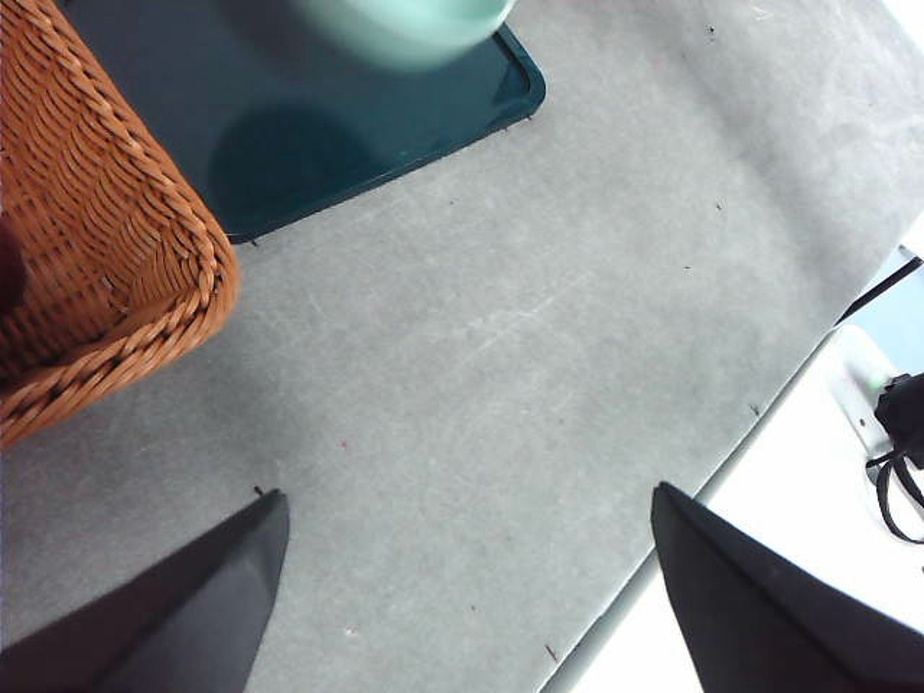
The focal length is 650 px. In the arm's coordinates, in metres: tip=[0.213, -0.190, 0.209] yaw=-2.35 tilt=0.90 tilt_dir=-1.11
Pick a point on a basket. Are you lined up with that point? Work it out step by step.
Basket: pixel (101, 233)
Spot straight below the gripper: (307, 608)
Gap right in the picture ~ -0.107 m
Gap up in the picture ~ 0.138 m
Picture right, in the arm's axes = (cos(yaw), sin(yaw)) = (cos(-2.35), sin(-2.35)) = (-0.703, -0.711)
Picture up, in the arm's axes = (-sin(yaw), cos(yaw)) = (0.711, -0.703)
Move = gap right * picture right + gap up * picture up = -0.107 * (-0.703, -0.711) + 0.138 * (0.711, -0.703) = (0.173, -0.021) m
New position = tip + move = (0.213, -0.190) + (0.173, -0.021) = (0.386, -0.211) m
Distance to move = sqrt(0.173**2 + (-0.021)**2) = 0.174 m
Lined up (within 0.02 m)? 0.174 >= 0.02, so no
